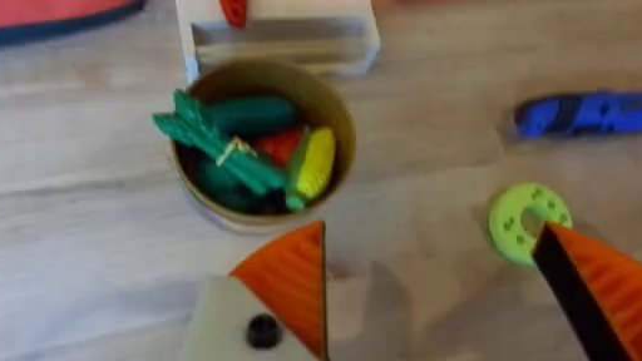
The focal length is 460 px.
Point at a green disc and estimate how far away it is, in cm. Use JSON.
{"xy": [528, 196], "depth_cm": 47.4}
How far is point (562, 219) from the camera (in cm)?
47.7
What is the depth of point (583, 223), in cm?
50.2
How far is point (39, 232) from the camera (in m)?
0.40
